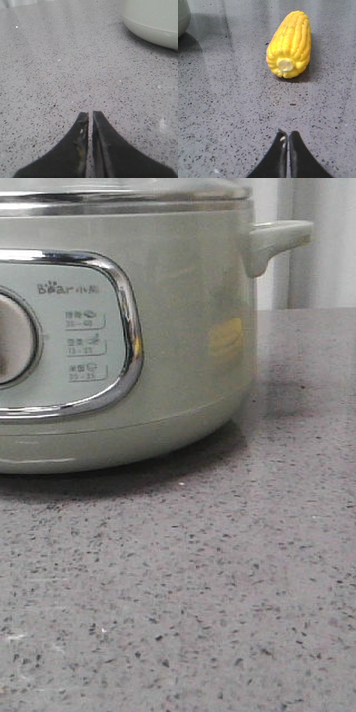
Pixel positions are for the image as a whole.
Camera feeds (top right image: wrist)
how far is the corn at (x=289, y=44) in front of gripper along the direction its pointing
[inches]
4.8 in
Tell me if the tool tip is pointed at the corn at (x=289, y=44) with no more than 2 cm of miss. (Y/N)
N
